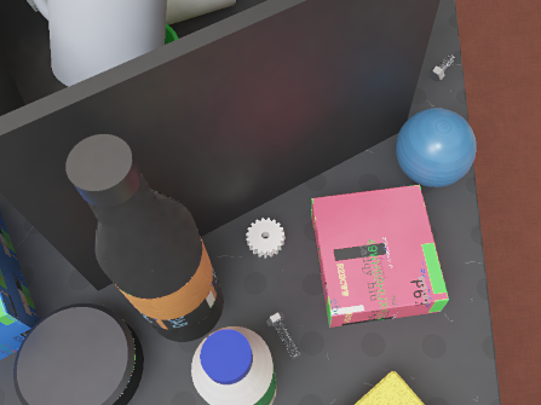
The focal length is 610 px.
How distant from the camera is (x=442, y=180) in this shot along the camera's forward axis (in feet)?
1.60

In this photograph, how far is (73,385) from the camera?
436 millimetres

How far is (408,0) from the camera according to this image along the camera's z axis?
1.268 feet

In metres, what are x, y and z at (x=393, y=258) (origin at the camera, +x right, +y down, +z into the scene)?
(0.095, 0.043, 0.464)

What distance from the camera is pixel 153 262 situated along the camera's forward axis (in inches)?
13.51

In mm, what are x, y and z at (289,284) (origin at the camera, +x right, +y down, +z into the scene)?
(16, 67, 495)

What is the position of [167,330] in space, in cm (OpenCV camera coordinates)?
(-7.4, 9.3, 44.9)

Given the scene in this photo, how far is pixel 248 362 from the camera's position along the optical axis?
1.173 feet

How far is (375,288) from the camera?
45.5 centimetres

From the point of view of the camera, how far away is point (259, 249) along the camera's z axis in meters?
0.50

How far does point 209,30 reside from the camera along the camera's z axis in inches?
12.99

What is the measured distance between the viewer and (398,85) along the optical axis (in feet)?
1.56
